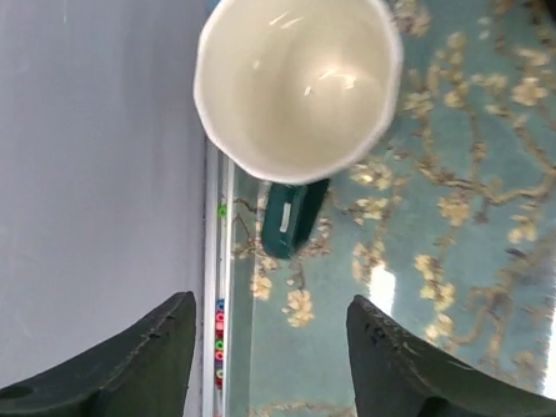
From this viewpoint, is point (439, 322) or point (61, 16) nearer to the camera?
point (61, 16)

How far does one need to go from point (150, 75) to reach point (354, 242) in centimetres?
15.8

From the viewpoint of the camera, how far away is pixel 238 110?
20.8 centimetres

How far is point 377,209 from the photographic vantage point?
0.297m

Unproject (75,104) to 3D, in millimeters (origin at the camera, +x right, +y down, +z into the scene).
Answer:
(-96, -49, 233)

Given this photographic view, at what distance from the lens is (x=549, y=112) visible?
0.267 m

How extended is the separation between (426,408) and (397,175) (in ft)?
0.756

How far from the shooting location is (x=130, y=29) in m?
0.271

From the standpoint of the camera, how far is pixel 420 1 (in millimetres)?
284

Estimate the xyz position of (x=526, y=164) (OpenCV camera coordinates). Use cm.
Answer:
(13.8, -2.4, 27.2)

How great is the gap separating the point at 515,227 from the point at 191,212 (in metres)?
0.209

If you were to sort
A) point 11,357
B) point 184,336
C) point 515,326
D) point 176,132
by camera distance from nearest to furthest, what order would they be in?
point 184,336 → point 11,357 → point 515,326 → point 176,132

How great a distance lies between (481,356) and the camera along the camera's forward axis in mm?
284

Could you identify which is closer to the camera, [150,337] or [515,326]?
[150,337]

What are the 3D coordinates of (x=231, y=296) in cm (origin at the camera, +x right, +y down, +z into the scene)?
(-3.0, 5.8, 31.8)

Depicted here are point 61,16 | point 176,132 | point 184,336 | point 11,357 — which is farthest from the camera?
point 176,132

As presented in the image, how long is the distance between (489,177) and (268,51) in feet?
0.482

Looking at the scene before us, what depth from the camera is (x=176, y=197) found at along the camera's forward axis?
0.328 m

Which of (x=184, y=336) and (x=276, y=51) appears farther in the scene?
(x=276, y=51)

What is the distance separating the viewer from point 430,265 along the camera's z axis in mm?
289

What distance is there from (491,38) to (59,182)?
0.783 feet

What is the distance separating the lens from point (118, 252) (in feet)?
0.888

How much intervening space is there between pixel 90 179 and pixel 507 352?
0.827ft
